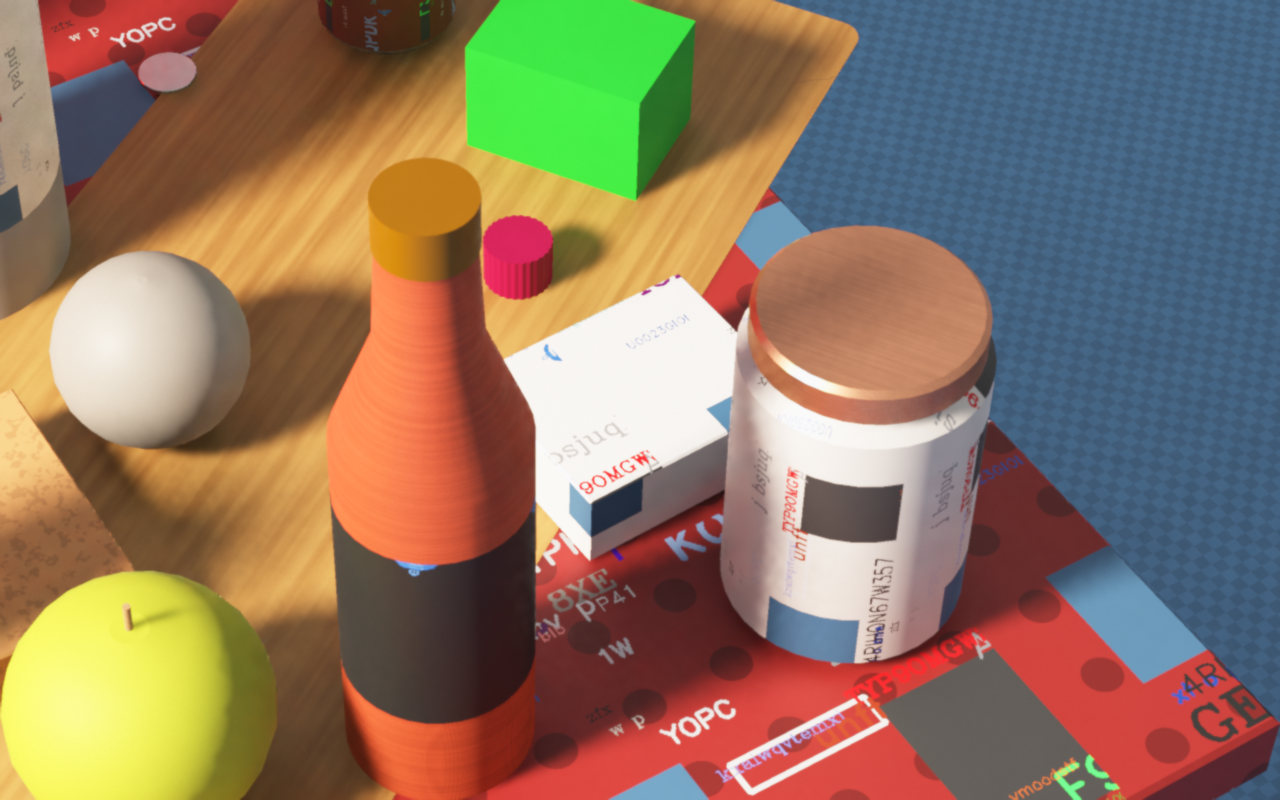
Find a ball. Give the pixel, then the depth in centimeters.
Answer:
(150, 350), 104.6 centimeters

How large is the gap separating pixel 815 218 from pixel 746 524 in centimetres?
125.1

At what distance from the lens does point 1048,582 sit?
106.6 cm

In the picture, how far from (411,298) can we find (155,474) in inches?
10.11

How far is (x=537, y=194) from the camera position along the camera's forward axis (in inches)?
46.62

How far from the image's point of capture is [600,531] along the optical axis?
1058 millimetres

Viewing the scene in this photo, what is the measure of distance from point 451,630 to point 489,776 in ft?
0.257

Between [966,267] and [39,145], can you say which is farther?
[39,145]

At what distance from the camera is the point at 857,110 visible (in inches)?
91.59

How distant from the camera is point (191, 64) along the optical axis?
1.224 meters

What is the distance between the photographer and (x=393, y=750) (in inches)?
38.72

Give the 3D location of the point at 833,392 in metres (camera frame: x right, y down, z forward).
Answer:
(0.057, -0.002, 0.947)

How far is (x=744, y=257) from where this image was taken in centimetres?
116.6

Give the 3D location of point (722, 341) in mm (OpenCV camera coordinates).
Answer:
(28, -20, 1095)

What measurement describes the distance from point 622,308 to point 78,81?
0.832ft

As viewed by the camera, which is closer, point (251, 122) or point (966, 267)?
point (966, 267)

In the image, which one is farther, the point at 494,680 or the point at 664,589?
the point at 664,589

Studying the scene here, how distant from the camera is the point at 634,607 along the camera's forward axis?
1.054 metres

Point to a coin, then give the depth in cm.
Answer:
(167, 73), 122.1 cm
